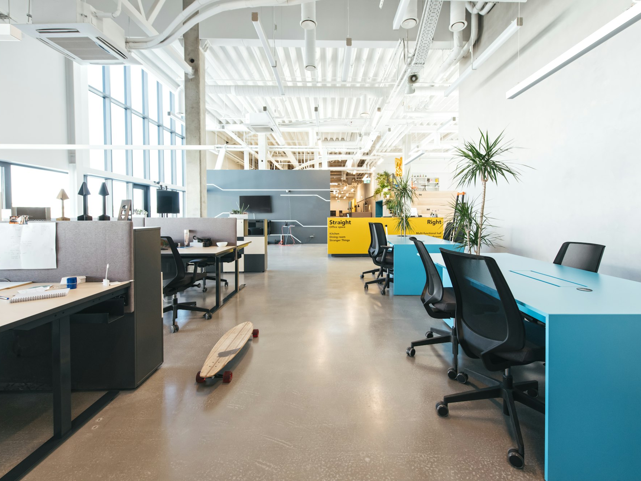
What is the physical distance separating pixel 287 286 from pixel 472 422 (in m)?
4.01

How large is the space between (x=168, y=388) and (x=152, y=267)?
2.81 ft

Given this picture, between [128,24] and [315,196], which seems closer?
[128,24]

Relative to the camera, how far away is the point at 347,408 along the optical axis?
2.00m

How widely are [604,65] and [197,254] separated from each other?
4.88 metres

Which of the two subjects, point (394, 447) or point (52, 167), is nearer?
point (394, 447)

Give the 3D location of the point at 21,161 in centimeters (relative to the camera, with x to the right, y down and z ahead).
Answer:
(-591, -156, 677)

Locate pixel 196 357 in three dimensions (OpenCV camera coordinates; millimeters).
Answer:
(-1027, 966, 2777)

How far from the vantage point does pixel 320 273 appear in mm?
6774

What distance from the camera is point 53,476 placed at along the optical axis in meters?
1.52

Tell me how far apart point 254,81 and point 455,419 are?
952 centimetres

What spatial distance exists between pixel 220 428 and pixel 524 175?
506 centimetres

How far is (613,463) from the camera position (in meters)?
1.36

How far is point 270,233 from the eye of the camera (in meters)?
13.3

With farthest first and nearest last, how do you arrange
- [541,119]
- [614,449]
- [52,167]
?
[52,167] → [541,119] → [614,449]

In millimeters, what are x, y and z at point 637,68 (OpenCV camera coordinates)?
(3048, -1651, 3052)

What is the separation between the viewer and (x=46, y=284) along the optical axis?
2156 mm

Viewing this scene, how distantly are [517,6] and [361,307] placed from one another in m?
5.08

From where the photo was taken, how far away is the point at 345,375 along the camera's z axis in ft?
7.93

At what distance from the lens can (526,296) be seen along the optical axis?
1.68 meters

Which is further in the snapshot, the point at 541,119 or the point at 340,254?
the point at 340,254

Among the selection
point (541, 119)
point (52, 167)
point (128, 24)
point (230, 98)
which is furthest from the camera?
point (230, 98)

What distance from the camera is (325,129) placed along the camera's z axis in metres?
11.5
